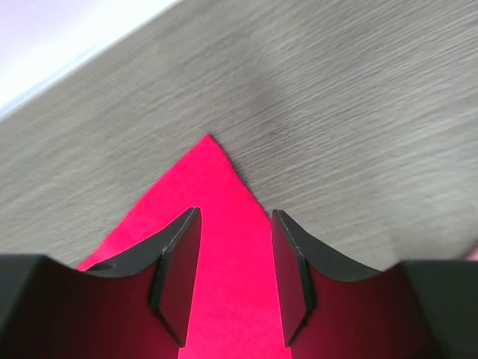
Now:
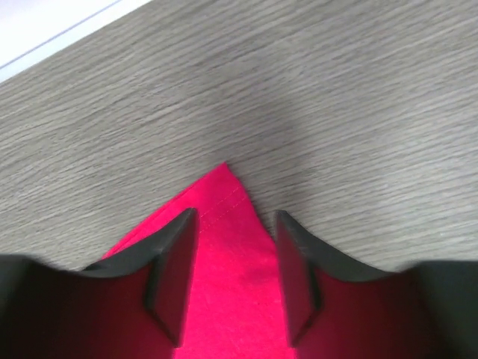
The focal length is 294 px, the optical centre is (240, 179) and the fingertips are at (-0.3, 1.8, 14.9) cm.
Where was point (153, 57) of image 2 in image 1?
[152, 61]
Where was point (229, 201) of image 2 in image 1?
[213, 163]
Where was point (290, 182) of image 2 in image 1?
[259, 143]
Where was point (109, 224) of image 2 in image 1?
[125, 193]
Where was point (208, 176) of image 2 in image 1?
[197, 146]
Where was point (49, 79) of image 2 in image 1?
[76, 85]
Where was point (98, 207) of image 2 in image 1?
[116, 181]
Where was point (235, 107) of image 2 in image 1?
[214, 91]
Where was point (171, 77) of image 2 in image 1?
[165, 74]
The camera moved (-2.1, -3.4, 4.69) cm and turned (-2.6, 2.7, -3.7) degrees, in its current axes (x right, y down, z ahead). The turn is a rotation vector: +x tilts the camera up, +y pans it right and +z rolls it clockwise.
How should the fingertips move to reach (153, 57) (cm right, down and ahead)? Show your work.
Same point in image 1: (152, 61)
Lens distortion: small
With the camera's turn undone = (152, 61) rotated by (2.6, -2.7, 3.7) degrees = (143, 37)
Parallax in y = 37 - 57 = -20 px
Pixels from centre = 37 - 179 = -142 px
Depth = (focal length * move down - pixels from centre * move ahead) / parallax = (294 * (-3.4) - (-142) * 4.69) / (-20) = (-999.6 - (-665.98)) / (-20) = -333.62 / (-20) = 16.7 cm
Right of the camera = (x - centre x) * depth / focal length = (153 - 240) * 16.7 / 294 = -4.9 cm
Down from the camera = (y - centre y) * depth / focal length = (57 - 179) * 16.7 / 294 = -6.9 cm
From the fingertips = (right, down, depth) - fingertips = (-4.9, -6.9, 16.7) - (-0.3, 1.8, 14.9) = (-4.6, -8.7, 1.8) cm
Between the fingers? no
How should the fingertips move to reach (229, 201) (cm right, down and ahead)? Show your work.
Same point in image 1: (213, 163)
Lens distortion: small
With the camera's turn undone = (213, 163) rotated by (2.6, -2.7, 3.7) degrees = (200, 147)
Parallax in y = 147 - 201 = -54 px
Pixels from centre = 147 - 179 = -32 px
Depth = (focal length * move down - pixels from centre * move ahead) / parallax = (294 * (-3.4) - (-32) * 4.69) / (-54) = (-999.6 - (-150.08)) / (-54) = -849.52 / (-54) = 15.7 cm
Right of the camera = (x - centre x) * depth / focal length = (229 - 240) * 15.7 / 294 = -0.6 cm
Down from the camera = (y - centre y) * depth / focal length = (201 - 179) * 15.7 / 294 = 1.2 cm
From the fingertips = (right, down, depth) - fingertips = (-0.6, 1.2, 15.7) - (-0.3, 1.8, 14.9) = (-0.3, -0.6, 0.8) cm
Between the fingers? maybe
